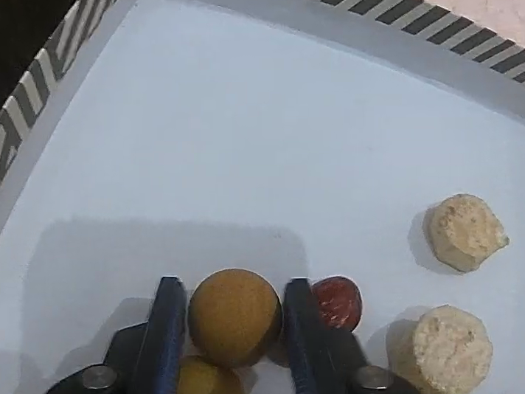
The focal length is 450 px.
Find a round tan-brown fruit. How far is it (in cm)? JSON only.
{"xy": [234, 311], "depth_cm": 10.6}
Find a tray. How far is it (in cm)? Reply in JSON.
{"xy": [226, 105], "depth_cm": 17.5}
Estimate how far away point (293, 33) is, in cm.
19.6
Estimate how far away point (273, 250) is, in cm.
15.1
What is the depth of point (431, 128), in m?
0.183
